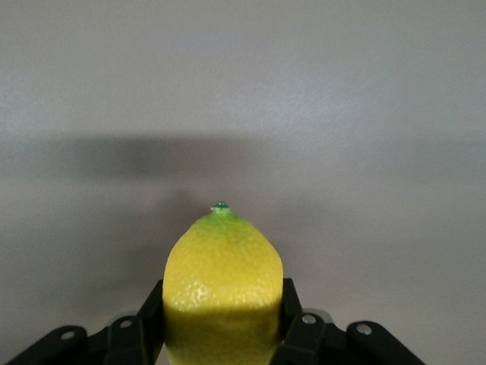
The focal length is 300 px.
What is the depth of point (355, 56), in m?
0.201
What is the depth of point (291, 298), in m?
0.133
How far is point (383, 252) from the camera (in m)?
0.224
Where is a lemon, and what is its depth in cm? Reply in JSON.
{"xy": [223, 275], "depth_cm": 11.9}
